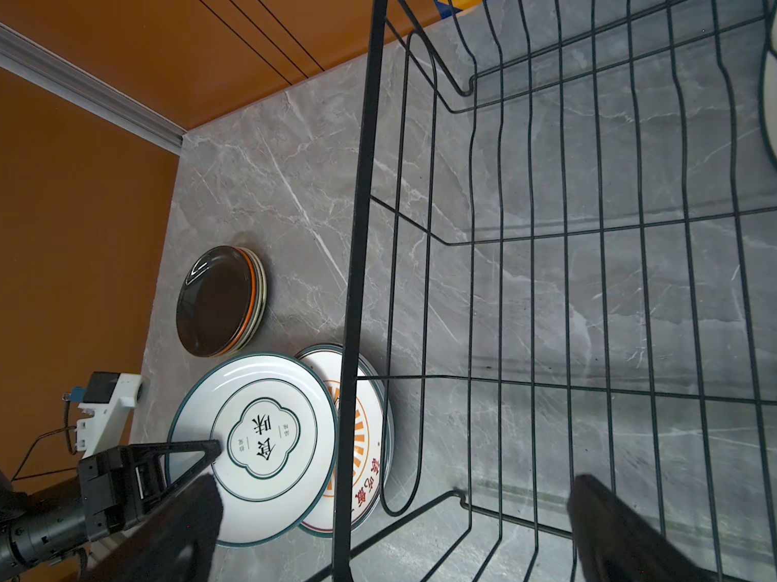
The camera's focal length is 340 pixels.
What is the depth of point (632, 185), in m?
0.28
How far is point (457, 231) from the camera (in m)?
0.36
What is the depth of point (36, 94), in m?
0.57
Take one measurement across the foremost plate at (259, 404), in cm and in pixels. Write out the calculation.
Actual size ≈ 17.7 cm
Edges: (223, 364), (299, 521)
Size in the image = √((299 - 223)² + (521 - 364)²) = 174 px
